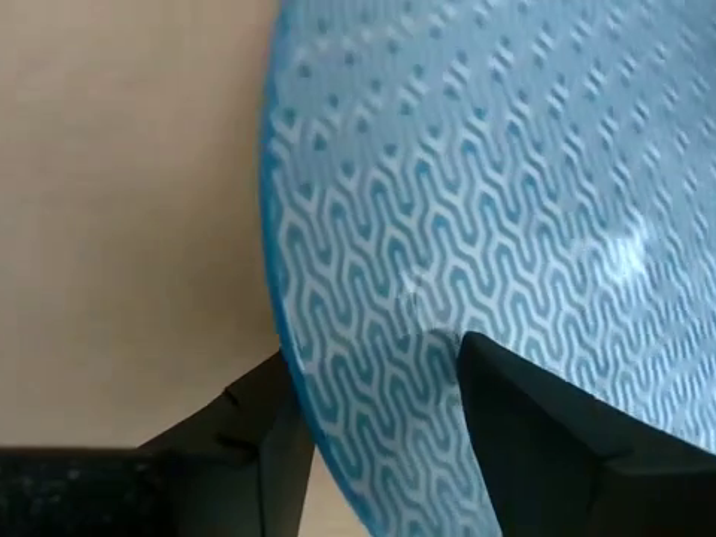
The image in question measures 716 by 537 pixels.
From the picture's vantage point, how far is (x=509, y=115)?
11.9 cm

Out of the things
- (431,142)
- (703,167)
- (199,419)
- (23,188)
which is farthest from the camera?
(703,167)

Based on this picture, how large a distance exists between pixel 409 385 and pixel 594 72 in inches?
3.78

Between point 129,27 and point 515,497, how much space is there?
0.109m

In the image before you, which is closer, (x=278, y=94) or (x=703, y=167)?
(x=278, y=94)

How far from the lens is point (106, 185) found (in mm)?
92

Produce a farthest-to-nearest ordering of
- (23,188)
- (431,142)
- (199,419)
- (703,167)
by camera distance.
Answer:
(703,167) → (431,142) → (23,188) → (199,419)

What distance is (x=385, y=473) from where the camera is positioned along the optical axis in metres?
0.100

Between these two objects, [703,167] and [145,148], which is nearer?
[145,148]

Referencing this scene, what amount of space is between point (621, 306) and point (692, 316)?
31 mm

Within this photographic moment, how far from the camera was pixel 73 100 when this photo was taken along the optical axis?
8.8 centimetres

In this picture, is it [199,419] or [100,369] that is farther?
[100,369]

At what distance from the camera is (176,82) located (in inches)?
3.77

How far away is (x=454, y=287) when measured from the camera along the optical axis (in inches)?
4.33

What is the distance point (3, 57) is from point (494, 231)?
0.106 metres

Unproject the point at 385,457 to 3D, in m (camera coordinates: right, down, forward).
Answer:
(0.006, 0.039, 0.100)

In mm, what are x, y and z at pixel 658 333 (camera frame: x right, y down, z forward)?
(84, 18, 139)

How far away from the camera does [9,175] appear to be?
0.085m

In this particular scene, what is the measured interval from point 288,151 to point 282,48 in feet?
0.072

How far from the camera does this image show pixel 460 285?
111 millimetres

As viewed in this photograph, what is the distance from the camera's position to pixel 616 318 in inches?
5.20

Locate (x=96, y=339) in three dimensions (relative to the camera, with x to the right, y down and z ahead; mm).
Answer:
(-52, 14, 93)

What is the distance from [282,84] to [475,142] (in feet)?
0.154
